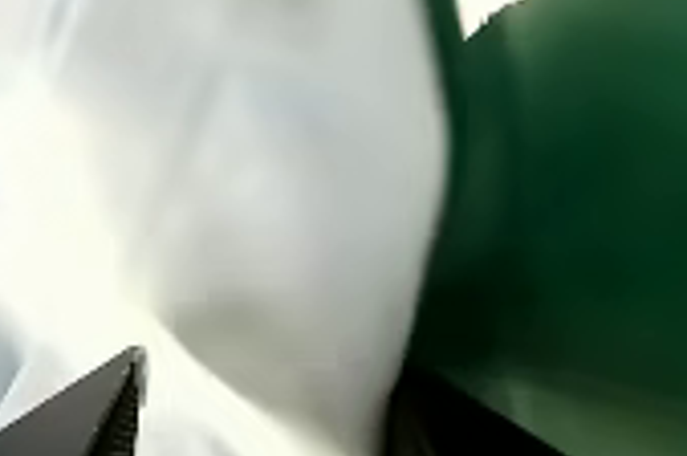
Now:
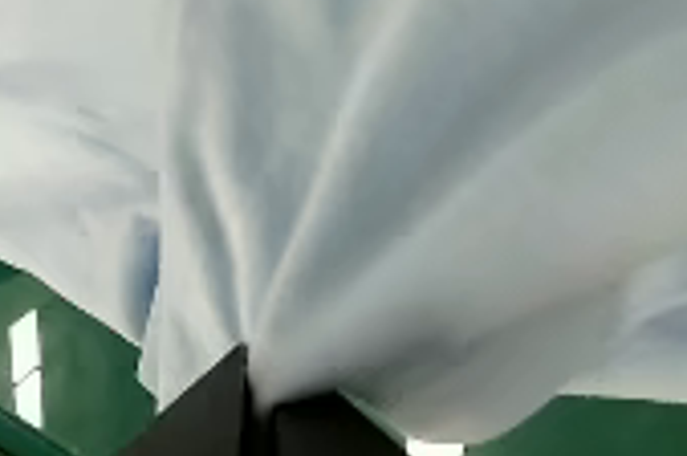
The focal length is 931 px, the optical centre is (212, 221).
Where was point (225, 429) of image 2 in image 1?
on the gripper
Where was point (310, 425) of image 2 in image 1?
on the gripper
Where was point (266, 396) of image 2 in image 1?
on the gripper
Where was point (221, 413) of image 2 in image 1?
on the gripper
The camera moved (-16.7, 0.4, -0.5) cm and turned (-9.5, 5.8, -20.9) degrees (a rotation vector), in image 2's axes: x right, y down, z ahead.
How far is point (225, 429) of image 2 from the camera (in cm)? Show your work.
Same point in image 1: it moves with the camera, so can't triangulate
Depth: about 12.9 cm
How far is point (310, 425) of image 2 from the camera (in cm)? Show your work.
Same point in image 1: it moves with the camera, so can't triangulate
Depth: about 12.9 cm
